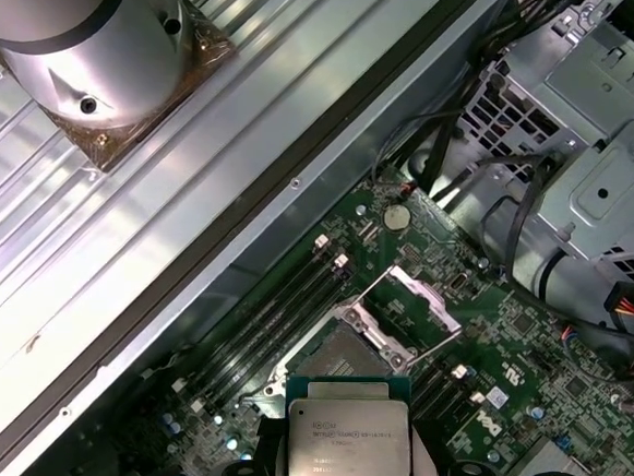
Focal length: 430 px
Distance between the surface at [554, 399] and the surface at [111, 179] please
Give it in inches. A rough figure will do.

Approx. 16 inches.

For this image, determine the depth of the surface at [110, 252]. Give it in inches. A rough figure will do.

Approx. 14 inches.

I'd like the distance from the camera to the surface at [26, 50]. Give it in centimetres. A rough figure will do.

Approx. 28 centimetres.

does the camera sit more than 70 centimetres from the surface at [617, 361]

No.

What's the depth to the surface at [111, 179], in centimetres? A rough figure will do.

Approx. 38 centimetres.

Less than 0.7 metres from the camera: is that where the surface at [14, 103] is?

Yes.

